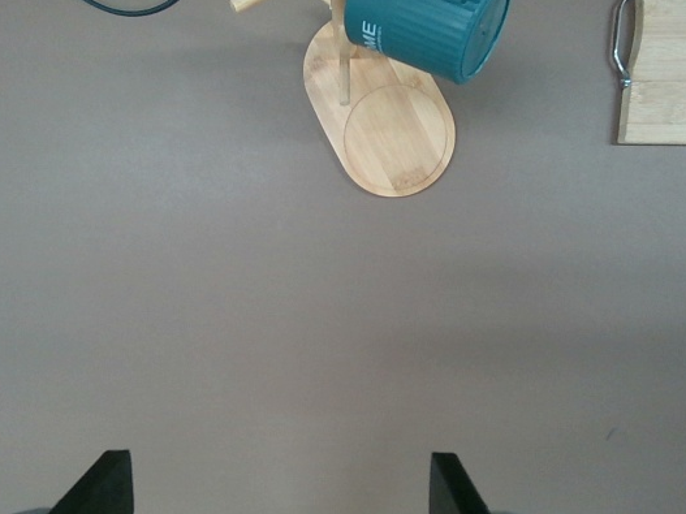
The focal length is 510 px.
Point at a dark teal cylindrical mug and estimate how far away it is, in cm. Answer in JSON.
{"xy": [427, 24], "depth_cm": 34.8}
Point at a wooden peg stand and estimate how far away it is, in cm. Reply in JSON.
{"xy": [382, 117], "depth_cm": 58.5}
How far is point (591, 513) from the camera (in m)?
0.660
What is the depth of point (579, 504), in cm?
65.9
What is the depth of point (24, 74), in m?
0.613
